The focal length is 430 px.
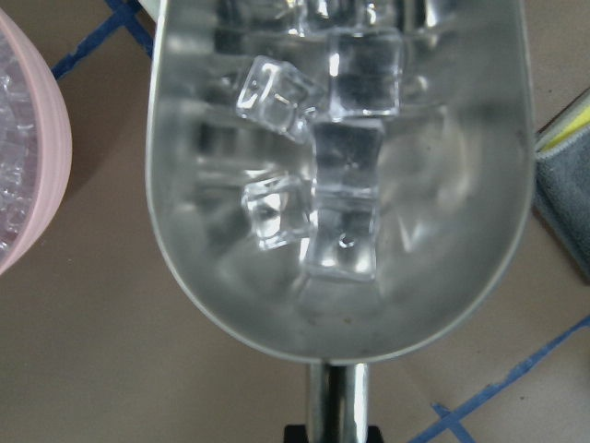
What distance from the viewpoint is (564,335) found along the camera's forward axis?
13.24 inches

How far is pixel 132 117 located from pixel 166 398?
21.9 cm

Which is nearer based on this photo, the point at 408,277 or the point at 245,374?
the point at 408,277

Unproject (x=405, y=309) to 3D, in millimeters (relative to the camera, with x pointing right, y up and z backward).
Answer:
(42, -34, -163)

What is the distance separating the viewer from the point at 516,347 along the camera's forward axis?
33.7 centimetres

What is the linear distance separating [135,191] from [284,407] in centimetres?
20.5

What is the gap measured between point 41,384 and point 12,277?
89 millimetres

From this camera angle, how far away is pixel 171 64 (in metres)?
0.172

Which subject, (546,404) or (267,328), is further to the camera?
(546,404)

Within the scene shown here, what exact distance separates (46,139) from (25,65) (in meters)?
0.036

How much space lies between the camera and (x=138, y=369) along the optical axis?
33.6 centimetres

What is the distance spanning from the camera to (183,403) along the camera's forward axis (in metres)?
0.341

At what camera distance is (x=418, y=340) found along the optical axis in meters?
0.149

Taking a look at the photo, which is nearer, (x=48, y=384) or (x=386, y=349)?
(x=386, y=349)

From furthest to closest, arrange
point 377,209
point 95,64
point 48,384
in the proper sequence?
point 48,384, point 95,64, point 377,209

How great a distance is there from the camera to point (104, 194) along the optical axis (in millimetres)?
315

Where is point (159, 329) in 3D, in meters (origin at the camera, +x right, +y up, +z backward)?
(-0.106, -0.085, -0.331)

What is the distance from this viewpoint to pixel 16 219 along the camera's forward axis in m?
0.261

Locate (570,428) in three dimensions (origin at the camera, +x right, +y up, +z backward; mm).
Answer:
(226, -172, -349)

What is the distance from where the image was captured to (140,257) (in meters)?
0.322

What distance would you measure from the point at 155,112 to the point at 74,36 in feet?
0.588

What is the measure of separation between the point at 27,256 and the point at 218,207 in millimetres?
220

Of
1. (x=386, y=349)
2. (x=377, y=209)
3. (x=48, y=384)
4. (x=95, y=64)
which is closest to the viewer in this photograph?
(x=386, y=349)
